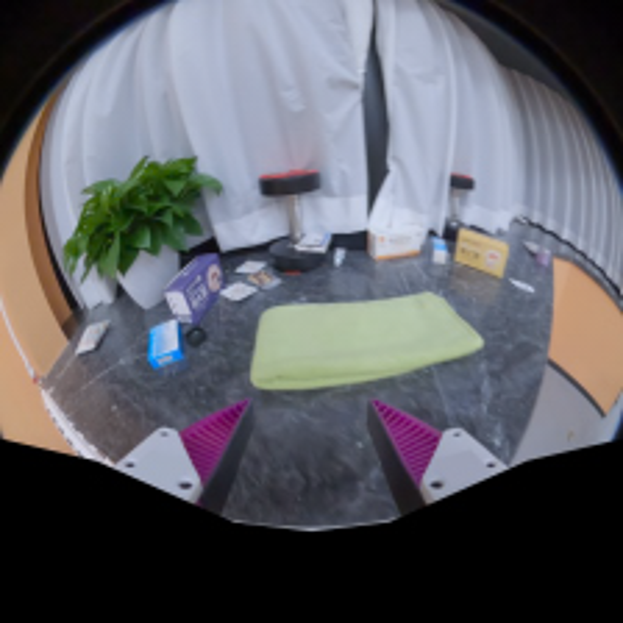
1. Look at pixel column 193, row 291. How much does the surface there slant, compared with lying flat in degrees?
86
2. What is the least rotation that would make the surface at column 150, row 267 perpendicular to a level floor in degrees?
14
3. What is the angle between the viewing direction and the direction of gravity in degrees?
53
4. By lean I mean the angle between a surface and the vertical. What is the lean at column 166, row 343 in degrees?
88
